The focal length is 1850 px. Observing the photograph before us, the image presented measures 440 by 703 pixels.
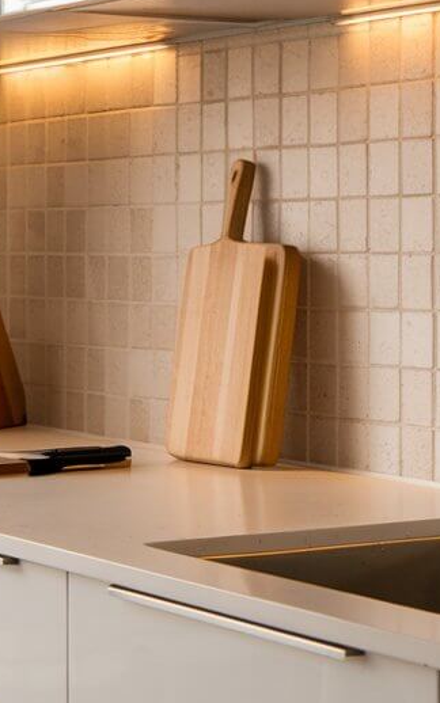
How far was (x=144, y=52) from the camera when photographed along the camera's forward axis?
126 inches

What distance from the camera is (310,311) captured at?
2837 mm

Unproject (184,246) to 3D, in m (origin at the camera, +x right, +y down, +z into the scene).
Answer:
(-0.06, -0.18, 3.10)

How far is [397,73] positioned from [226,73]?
1.46ft

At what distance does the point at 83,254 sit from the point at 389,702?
6.14 ft

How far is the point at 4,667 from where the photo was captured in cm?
226

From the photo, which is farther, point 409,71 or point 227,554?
point 409,71

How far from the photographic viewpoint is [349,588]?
2213mm

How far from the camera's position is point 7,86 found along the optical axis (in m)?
3.64

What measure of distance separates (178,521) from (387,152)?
69cm

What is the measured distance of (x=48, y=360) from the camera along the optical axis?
11.5ft

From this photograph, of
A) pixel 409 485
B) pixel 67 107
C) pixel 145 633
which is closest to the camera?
pixel 145 633

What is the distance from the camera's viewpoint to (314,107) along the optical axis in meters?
2.82

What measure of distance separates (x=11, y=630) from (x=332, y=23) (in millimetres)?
1063

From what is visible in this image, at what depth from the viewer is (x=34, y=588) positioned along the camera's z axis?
218 centimetres

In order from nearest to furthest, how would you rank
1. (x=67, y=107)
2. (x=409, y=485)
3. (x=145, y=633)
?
(x=145, y=633) → (x=409, y=485) → (x=67, y=107)

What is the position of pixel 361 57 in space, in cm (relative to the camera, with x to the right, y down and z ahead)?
(21, -44, 272)

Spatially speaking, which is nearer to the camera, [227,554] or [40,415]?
[227,554]

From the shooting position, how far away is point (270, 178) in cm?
292

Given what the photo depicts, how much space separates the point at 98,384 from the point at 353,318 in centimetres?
74

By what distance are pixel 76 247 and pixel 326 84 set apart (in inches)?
30.5

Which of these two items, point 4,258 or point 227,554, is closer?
point 227,554

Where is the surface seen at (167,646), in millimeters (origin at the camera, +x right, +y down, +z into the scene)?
(-53, 304, 1942)
